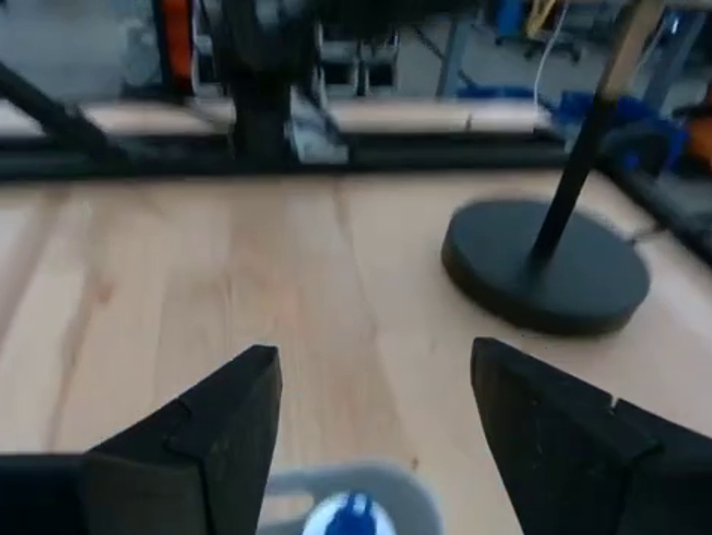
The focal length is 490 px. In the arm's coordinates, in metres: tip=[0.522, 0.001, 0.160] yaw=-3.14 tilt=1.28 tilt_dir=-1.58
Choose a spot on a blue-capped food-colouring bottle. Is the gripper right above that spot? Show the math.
Blue-capped food-colouring bottle: at (344, 520)
Spot straight below the gripper: below the picture
Offset right in the picture ~ -0.005 m
Offset up in the picture ~ -0.014 m, ignoring height (the point only appears above the landing spot because of the viewpoint)
Picture right, in the arm's axes = (cos(yaw), sin(yaw)) = (cos(-3.14), sin(-3.14)) = (-1.000, -0.002)
Picture up, in the arm's axes = (-sin(yaw), cos(yaw)) = (0.002, -1.000)
Move = offset right * picture right + offset up * picture up = -0.005 * (-1.000, -0.002) + (-0.014) * (0.002, -1.000) = (0.005, 0.014) m
Goal = tip + move = (0.522, 0.001) + (0.005, 0.014) = (0.527, 0.015) m
Length of the move = sqrt(0.005**2 + 0.014**2) = 0.015 m
Lined up (within 0.02 m)? 0.015 < 0.02, so yes
